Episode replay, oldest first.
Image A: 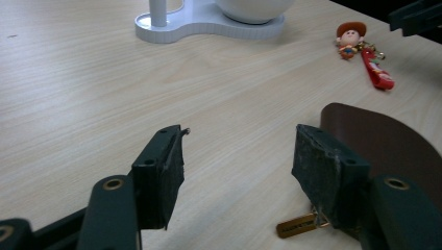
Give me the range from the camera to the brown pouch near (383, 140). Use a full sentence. As far as I can tell, the brown pouch near (383, 140) is 16.8 centimetres from the camera.
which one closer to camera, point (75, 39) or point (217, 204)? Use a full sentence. Of point (75, 39) and point (217, 204), the shallower in depth is point (217, 204).
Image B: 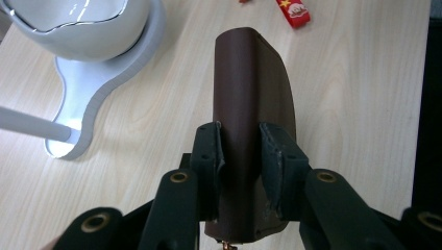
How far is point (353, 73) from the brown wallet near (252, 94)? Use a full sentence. As the crow flies, point (353, 73) to the brown wallet near (252, 94) is 15.3 centimetres.
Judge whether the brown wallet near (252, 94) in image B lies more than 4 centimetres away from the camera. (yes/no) yes
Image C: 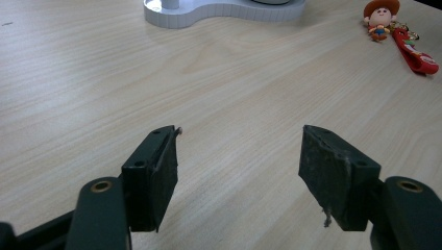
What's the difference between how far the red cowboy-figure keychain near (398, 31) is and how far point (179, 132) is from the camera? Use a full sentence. The extra depth of the red cowboy-figure keychain near (398, 31) over point (179, 132) is 15.9 centimetres.
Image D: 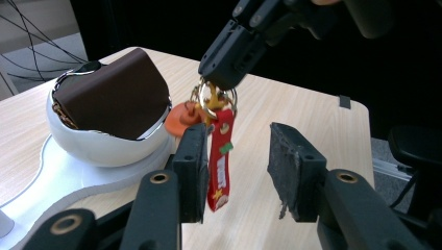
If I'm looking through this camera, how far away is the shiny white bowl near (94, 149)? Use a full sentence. The estimated depth of the shiny white bowl near (94, 149) from the camera is 22.2 centimetres.
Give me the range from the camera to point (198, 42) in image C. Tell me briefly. The depth of point (198, 42) in image C is 23.3 centimetres.
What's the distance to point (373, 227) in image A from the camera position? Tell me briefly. Point (373, 227) in image A sits 6.3 centimetres from the camera.
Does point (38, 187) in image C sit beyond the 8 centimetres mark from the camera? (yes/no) yes
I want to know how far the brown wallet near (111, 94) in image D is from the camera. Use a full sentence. The depth of the brown wallet near (111, 94) in image D is 22.9 centimetres.
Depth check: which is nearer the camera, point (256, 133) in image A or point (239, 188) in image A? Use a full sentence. Looking at point (256, 133) in image A and point (239, 188) in image A, the camera sits closer to point (239, 188) in image A.
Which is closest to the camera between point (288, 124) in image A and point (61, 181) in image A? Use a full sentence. Of point (288, 124) in image A and point (61, 181) in image A, the shallower in depth is point (61, 181) in image A.
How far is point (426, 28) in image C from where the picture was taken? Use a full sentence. Point (426, 28) in image C is at a depth of 34.9 centimetres.
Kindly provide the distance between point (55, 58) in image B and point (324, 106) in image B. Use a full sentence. Between point (55, 58) in image B and point (324, 106) in image B, the distance is 34.6 centimetres.
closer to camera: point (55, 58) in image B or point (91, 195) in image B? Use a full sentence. Between point (91, 195) in image B and point (55, 58) in image B, the nearer to the camera turns out to be point (91, 195) in image B.
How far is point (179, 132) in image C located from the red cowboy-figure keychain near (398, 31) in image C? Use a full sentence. distance from point (179, 132) in image C to the red cowboy-figure keychain near (398, 31) in image C is roughly 34.0 centimetres
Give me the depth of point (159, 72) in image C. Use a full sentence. Point (159, 72) in image C is at a depth of 19.2 centimetres.
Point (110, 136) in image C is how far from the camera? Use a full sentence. The camera depth at point (110, 136) in image C is 14.3 centimetres.
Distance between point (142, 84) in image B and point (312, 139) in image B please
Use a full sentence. The 3D distance between point (142, 84) in image B and point (312, 139) in image B comes to 19.5 centimetres.
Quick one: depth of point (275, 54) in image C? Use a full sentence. Relative to the camera, point (275, 54) in image C sits at a depth of 23.9 centimetres.
